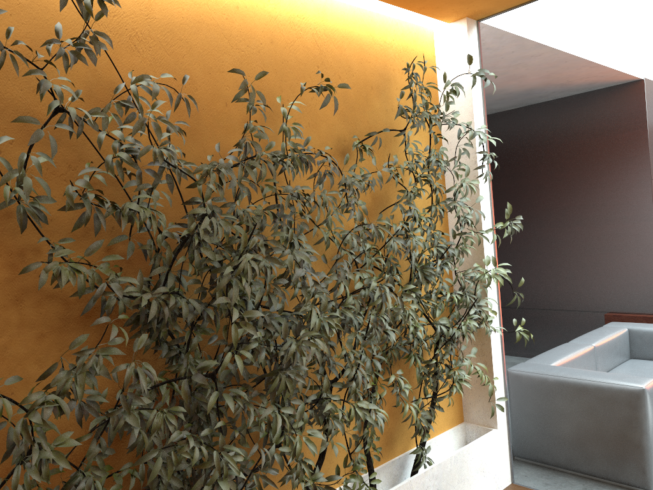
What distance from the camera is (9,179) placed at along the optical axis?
1.79 meters

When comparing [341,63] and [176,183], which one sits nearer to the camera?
[176,183]

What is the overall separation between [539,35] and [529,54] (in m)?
0.29

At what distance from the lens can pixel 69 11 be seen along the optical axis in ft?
6.96

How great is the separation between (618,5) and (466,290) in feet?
12.4

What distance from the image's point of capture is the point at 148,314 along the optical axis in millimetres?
2112

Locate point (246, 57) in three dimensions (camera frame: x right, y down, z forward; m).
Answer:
(-0.38, -0.89, 2.67)

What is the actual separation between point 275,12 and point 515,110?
184 inches

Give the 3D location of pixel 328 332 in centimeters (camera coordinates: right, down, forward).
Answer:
(1, 35, 225)

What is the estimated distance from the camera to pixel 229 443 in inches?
99.5

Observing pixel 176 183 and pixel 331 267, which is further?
pixel 331 267

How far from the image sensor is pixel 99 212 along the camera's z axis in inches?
73.0

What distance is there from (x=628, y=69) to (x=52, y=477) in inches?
226

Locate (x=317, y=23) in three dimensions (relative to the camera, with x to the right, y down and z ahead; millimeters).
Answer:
(-46, -1174, 2995)

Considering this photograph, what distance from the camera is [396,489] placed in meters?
2.91

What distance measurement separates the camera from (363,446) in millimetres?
3110

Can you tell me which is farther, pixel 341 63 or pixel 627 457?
pixel 627 457

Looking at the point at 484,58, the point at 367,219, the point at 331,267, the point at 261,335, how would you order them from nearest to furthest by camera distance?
the point at 261,335 → the point at 331,267 → the point at 367,219 → the point at 484,58

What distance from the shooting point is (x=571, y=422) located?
3.70 metres

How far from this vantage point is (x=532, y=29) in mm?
4119

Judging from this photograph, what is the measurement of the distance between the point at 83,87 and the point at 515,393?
10.9 feet

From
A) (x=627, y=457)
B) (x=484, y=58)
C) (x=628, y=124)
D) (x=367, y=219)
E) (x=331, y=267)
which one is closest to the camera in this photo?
(x=331, y=267)

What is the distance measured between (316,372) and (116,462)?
2.86 feet
